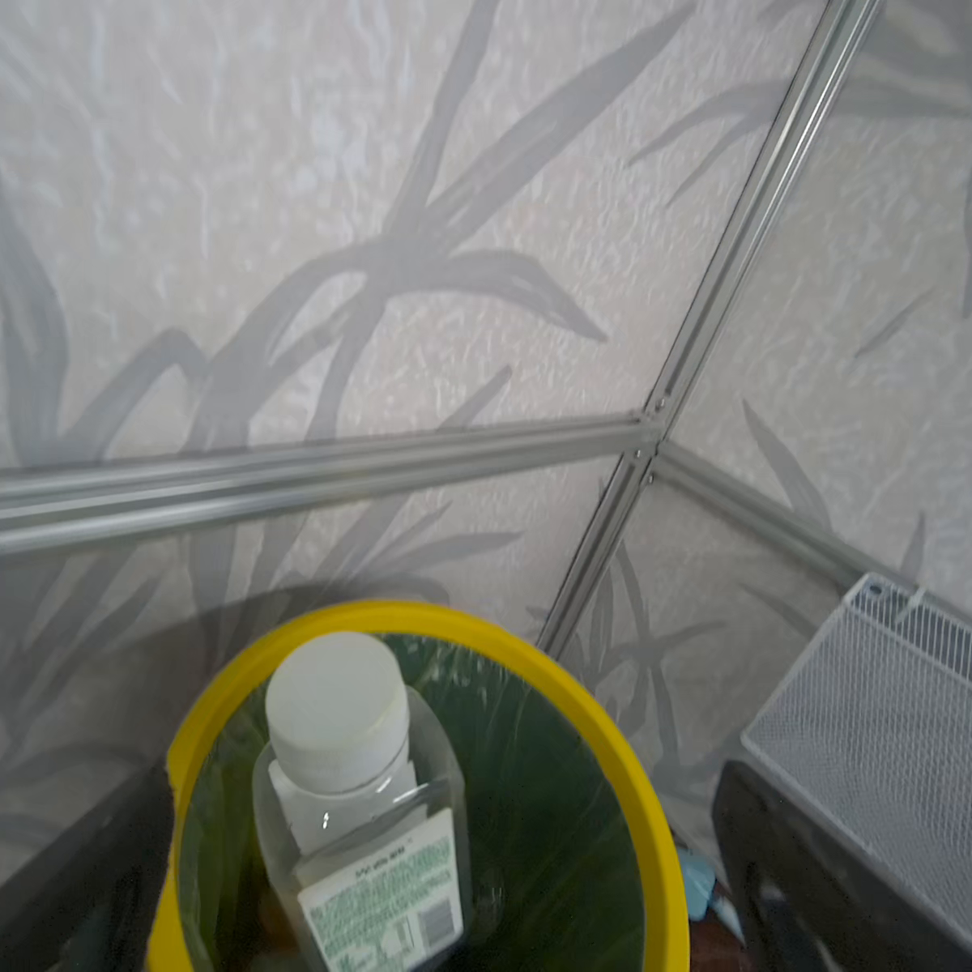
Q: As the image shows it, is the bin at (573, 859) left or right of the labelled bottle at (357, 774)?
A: right
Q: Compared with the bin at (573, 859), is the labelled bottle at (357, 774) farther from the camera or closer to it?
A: closer
